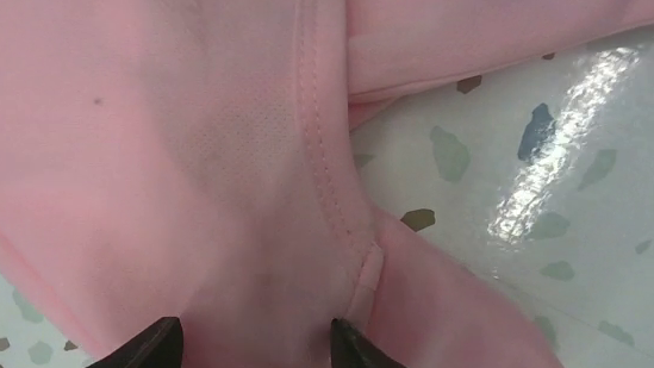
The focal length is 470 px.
The distance from the fingertips to the pink t-shirt near (190, 141) is 2.4 in.
